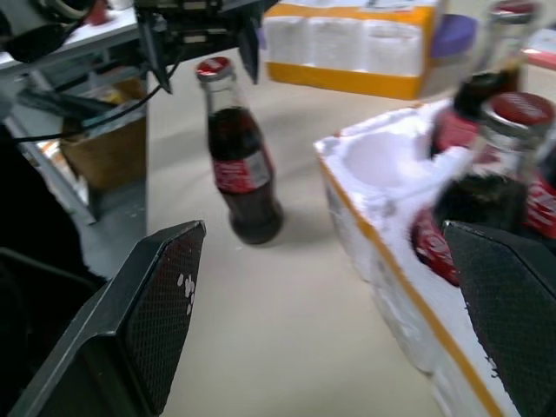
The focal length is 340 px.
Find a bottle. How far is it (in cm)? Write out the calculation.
Location: (241, 165)
Edges: (211, 155), (264, 145)
Apparent size = √((264 − 211)² + (155 − 145)²) = 54 px
Physical size ≈ 4.6 cm
Distance from the camera = focal length × physical size ÷ apparent size = 340 × 4.6 ÷ 54 = 29.0 cm
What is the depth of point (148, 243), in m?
0.075
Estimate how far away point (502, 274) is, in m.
0.073
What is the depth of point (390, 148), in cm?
29.0
